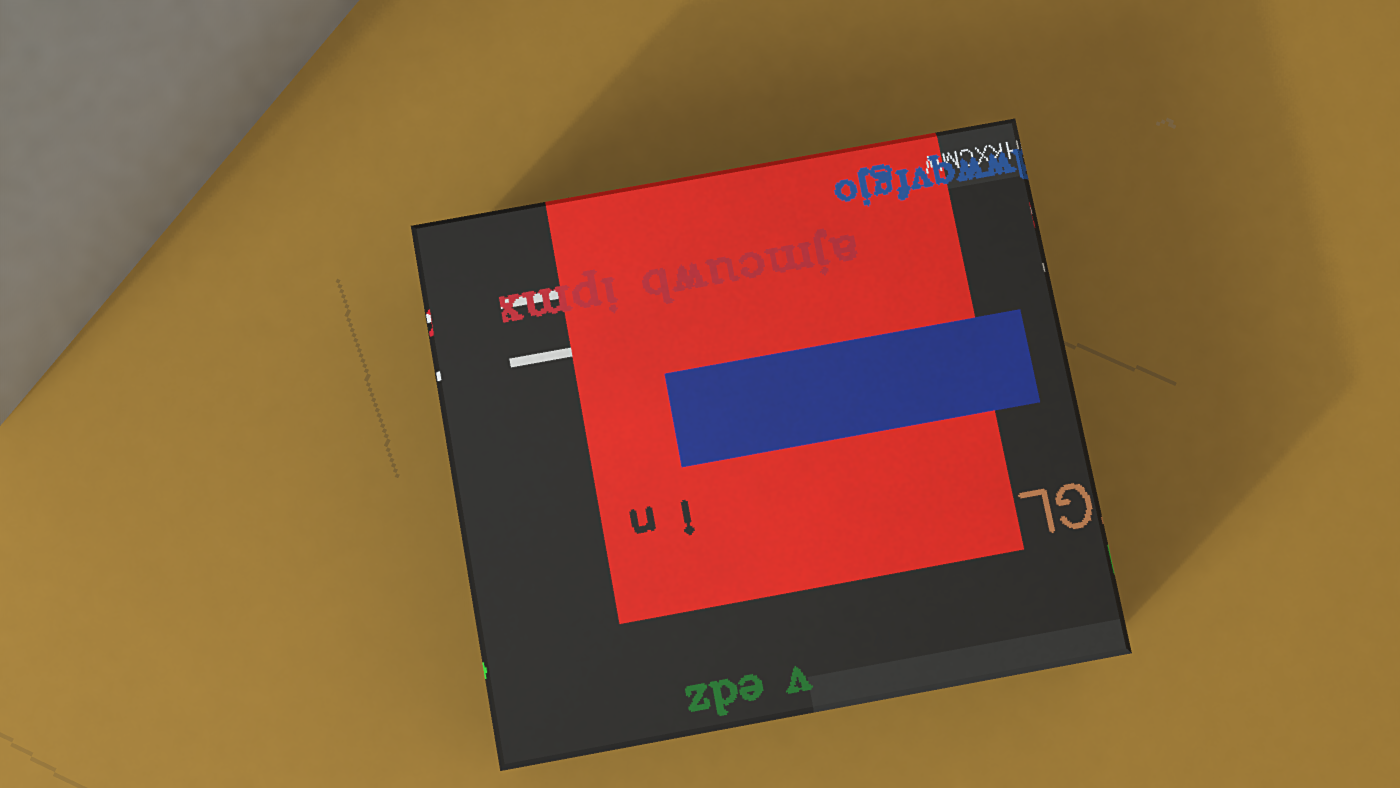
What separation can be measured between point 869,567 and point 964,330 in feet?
0.11

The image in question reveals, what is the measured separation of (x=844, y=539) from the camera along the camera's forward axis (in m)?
0.26

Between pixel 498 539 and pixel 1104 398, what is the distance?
0.310 ft

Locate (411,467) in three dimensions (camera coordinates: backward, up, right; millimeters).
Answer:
(-290, -11, -43)

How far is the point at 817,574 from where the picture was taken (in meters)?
0.26

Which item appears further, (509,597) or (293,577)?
(293,577)

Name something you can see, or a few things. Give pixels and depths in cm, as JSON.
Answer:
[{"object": "box", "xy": [764, 444], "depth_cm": 26.3}]

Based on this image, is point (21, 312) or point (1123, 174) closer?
point (21, 312)

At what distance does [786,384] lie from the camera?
0.27 metres

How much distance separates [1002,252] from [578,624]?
0.08 m

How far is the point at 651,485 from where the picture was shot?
26.2 centimetres

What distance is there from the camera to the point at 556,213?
0.881 ft

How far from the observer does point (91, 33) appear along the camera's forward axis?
23.8cm

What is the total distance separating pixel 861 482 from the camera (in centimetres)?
26.2

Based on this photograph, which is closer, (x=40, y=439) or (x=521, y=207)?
(x=521, y=207)

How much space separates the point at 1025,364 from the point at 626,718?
0.07 m

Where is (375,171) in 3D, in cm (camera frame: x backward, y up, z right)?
(-29.8, 3.4, -4.9)

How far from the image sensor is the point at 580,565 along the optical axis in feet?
0.85
